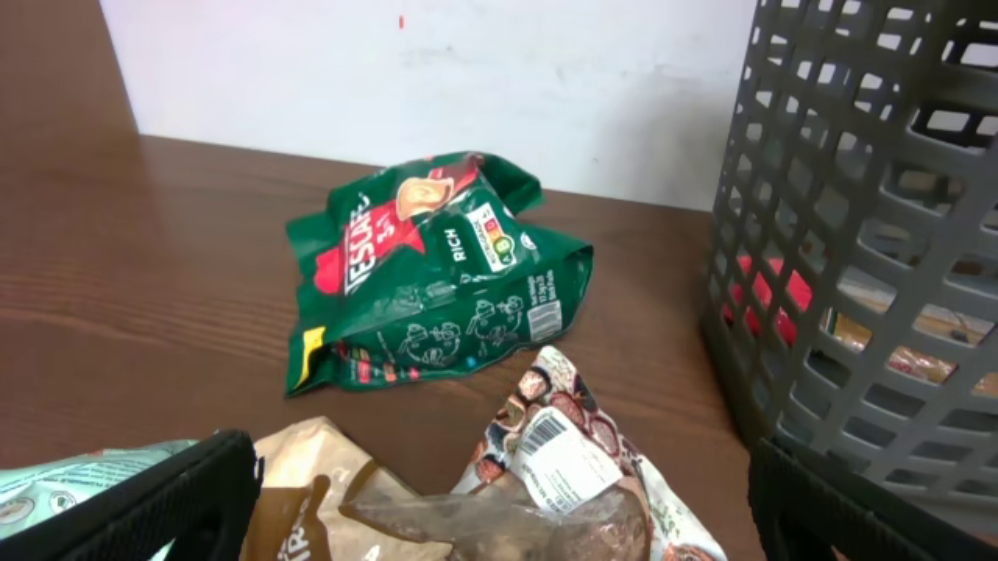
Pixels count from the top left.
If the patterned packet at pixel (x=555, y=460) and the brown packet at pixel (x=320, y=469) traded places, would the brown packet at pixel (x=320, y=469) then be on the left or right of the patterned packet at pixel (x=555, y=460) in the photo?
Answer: Right
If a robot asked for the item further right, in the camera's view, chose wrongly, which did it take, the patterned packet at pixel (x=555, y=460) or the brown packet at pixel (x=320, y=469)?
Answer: The brown packet
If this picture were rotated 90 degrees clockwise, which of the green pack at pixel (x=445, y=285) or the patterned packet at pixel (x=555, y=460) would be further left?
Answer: The patterned packet
